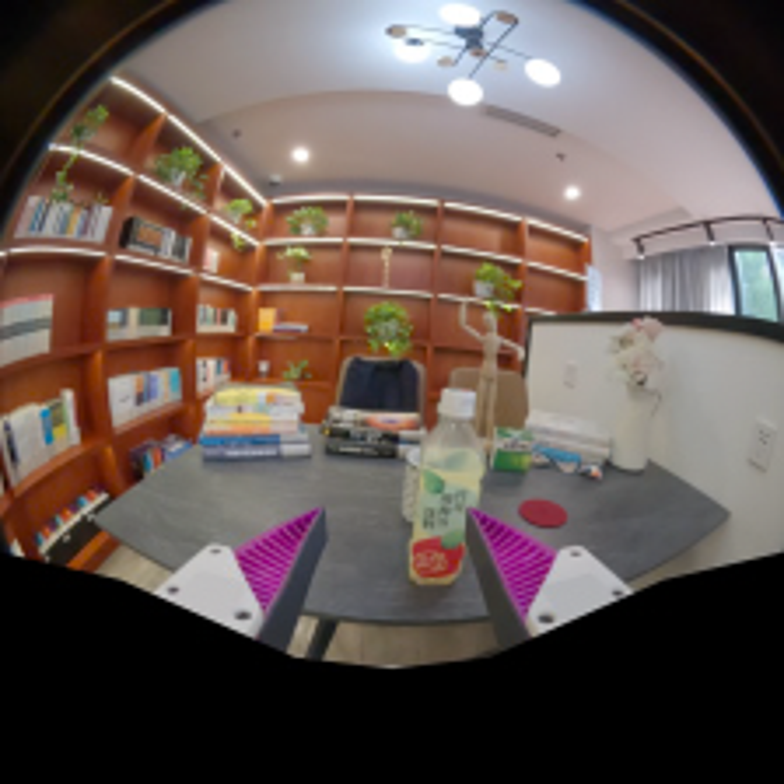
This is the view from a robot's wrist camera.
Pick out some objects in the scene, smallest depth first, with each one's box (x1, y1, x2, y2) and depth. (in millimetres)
plastic drink bottle: [410, 388, 486, 584], 253 mm
red round coaster: [518, 500, 567, 528], 427 mm
white flower vase: [609, 385, 658, 472], 565 mm
green box: [490, 427, 536, 472], 587 mm
wooden mannequin figure: [458, 301, 525, 441], 662 mm
book: [525, 410, 609, 448], 677 mm
green potted plant: [224, 200, 256, 252], 1941 mm
green potted plant: [287, 206, 329, 234], 2343 mm
green potted plant: [392, 210, 424, 242], 2371 mm
green potted plant: [472, 262, 522, 301], 2384 mm
green potted plant: [276, 245, 312, 284], 2491 mm
green potted plant: [364, 301, 413, 357], 2513 mm
green potted plant: [284, 360, 312, 382], 2758 mm

